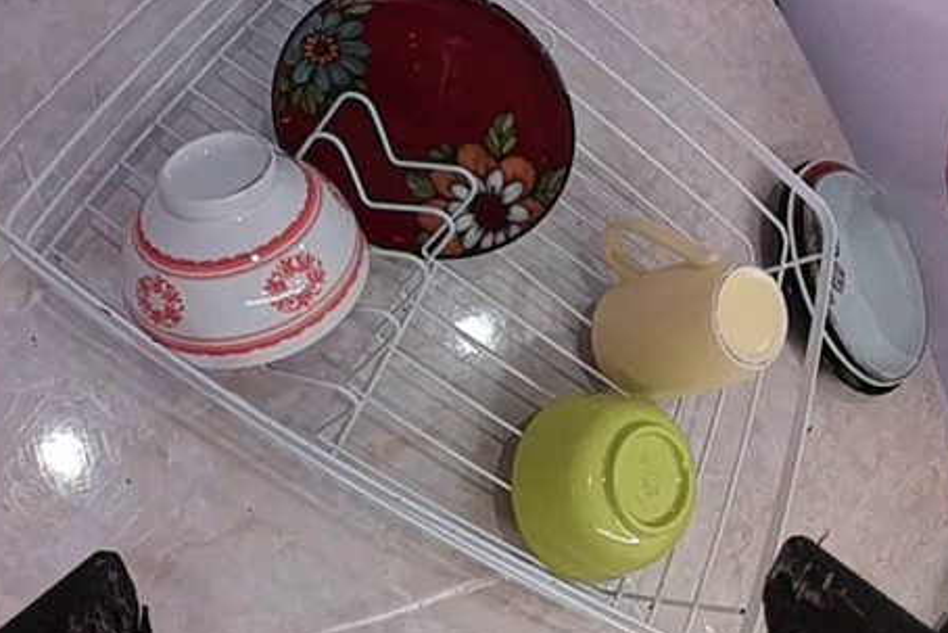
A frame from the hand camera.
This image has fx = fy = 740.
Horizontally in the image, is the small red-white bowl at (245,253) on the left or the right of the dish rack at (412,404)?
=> Left.
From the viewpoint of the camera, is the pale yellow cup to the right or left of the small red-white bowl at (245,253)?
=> Right.
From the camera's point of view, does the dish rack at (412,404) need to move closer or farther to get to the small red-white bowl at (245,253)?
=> Closer.
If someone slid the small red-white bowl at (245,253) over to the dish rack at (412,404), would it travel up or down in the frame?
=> Down.
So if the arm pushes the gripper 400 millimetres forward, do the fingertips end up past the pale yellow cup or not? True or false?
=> True.
